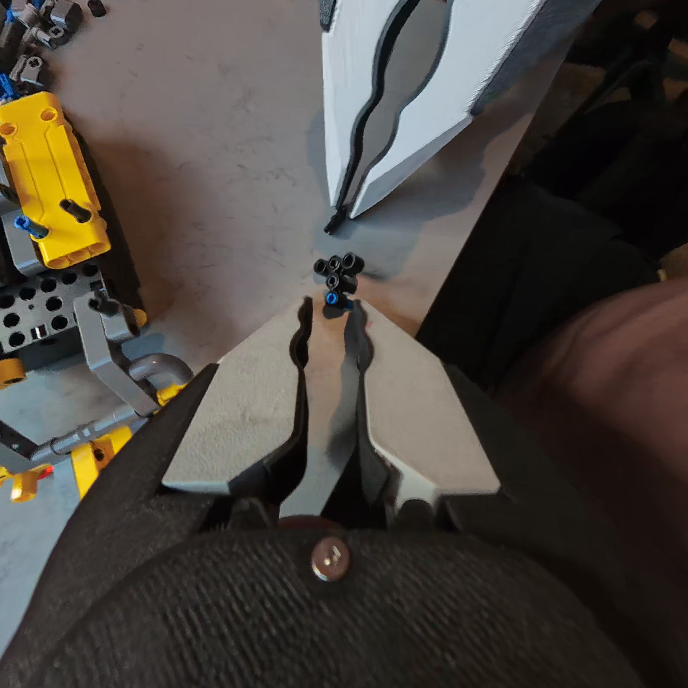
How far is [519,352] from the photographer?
257 mm

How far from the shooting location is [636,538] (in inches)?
5.36

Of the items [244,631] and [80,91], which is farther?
[80,91]

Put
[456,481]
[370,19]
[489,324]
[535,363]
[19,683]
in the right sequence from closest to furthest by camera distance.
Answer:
[19,683], [456,481], [370,19], [535,363], [489,324]

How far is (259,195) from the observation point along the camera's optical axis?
0.161 metres

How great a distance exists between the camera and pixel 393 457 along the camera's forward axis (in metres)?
0.070

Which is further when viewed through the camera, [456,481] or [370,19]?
[370,19]

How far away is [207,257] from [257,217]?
32mm

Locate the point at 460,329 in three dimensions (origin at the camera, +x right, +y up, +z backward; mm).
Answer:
(94, 13, -267)

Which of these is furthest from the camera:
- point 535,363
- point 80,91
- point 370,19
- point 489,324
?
point 489,324

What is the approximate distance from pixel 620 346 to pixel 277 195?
0.196 m

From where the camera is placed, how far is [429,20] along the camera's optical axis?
18.5 centimetres

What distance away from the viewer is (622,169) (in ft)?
1.705

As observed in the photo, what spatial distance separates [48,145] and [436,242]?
17.2 centimetres

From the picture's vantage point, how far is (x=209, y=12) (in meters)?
0.174

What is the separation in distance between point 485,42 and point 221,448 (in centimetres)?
14.4

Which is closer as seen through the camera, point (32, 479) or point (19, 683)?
point (19, 683)

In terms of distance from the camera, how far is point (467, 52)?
106mm

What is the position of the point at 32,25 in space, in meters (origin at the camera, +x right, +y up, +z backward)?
(-0.164, 0.168, -0.158)

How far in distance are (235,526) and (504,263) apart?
10.87 inches

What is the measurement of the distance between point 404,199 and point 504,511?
150mm

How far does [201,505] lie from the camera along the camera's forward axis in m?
0.061

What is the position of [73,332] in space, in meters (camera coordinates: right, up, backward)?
(-0.106, 0.005, -0.123)
